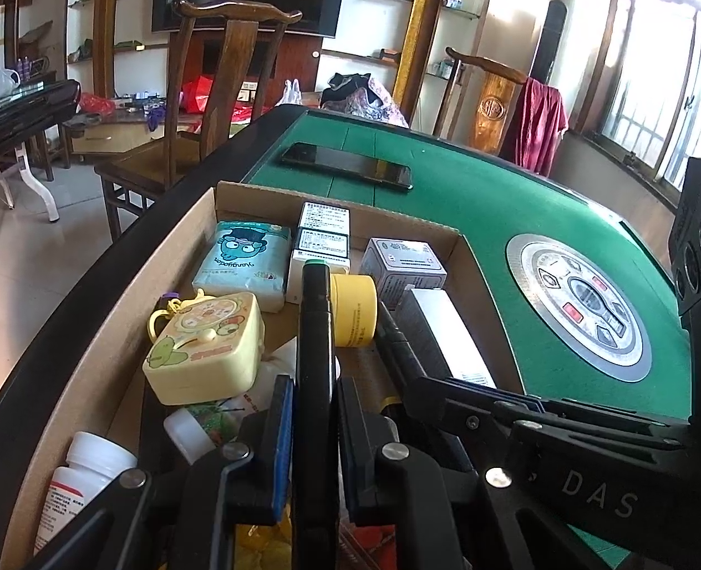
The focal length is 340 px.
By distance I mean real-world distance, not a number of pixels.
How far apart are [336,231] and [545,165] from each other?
1.253 metres

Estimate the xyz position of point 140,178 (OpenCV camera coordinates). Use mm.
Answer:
(-584, -307, 799)

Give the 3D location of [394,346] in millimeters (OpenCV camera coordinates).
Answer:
(22, 30, 165)

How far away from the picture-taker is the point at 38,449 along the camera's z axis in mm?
73

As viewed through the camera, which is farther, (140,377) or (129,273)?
(129,273)

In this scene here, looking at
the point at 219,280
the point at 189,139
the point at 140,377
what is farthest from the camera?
the point at 189,139

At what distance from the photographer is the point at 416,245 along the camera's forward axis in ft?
0.742

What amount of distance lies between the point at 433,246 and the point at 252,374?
7.31 inches

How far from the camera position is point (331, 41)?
1.711m

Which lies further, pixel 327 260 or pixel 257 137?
pixel 257 137

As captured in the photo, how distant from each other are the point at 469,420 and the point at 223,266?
15.1 centimetres

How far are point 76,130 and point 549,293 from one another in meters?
1.739

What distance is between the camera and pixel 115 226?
974mm

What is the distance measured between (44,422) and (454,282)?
275 millimetres

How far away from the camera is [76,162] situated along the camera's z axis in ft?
5.672

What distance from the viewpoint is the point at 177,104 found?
0.629 meters

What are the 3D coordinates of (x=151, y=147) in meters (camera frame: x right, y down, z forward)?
(-0.662, -0.479, 0.952)

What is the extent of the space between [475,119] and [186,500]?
4.514 feet

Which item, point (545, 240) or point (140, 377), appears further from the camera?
point (545, 240)

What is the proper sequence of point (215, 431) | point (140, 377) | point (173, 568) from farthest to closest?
point (140, 377), point (215, 431), point (173, 568)

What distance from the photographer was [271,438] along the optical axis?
79mm

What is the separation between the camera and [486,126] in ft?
3.686

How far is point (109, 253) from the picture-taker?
0.205 meters
